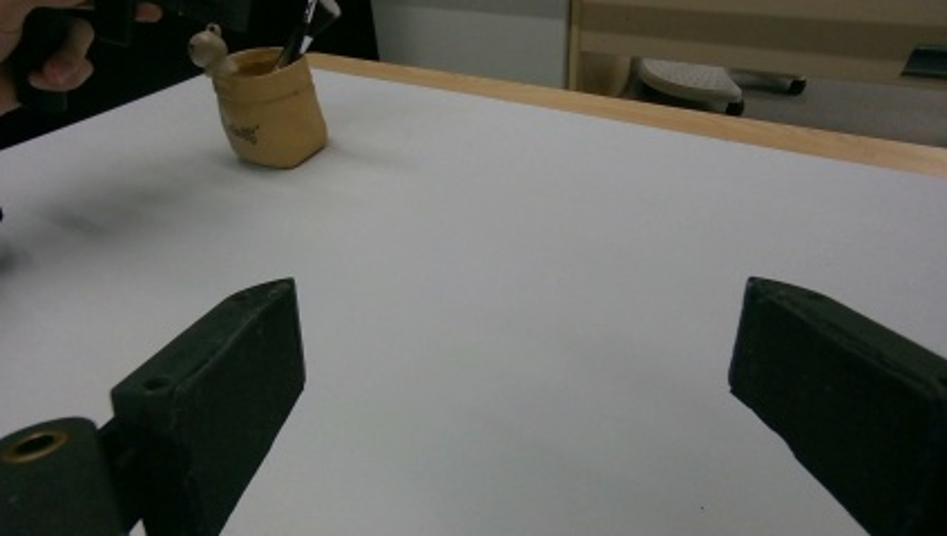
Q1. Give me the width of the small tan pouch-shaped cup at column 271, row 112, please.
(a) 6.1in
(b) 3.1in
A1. b

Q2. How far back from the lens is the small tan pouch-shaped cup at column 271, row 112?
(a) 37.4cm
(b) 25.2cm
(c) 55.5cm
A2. a

